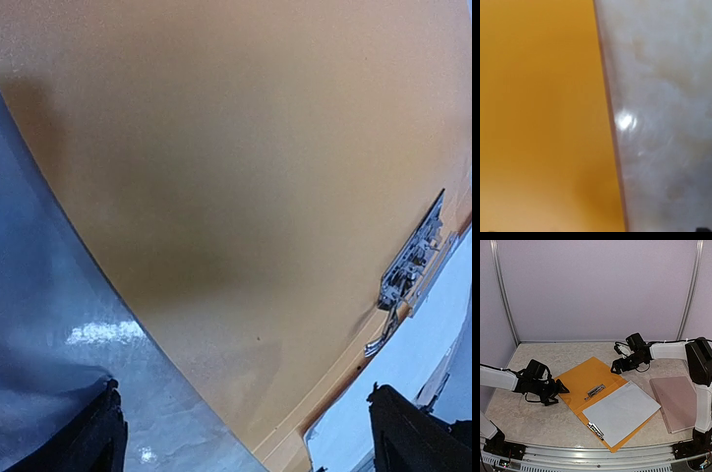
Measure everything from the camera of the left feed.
the clip seen at (413,265) distance (gripper tips) (centimetres)	17.6
